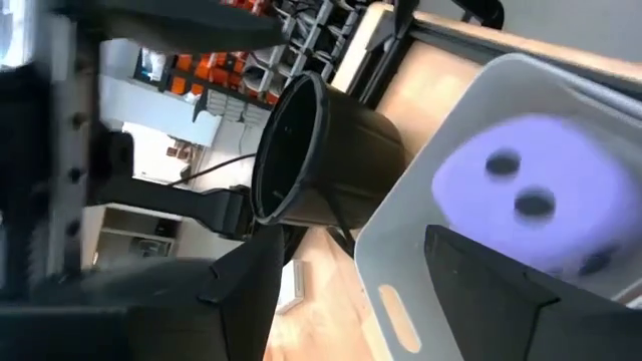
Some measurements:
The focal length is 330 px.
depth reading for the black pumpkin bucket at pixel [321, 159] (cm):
29.4
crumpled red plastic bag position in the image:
No crumpled red plastic bag visible
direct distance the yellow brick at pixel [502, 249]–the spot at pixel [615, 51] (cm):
Not in the image
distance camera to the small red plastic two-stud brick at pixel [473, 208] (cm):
Small red plastic two-stud brick not found
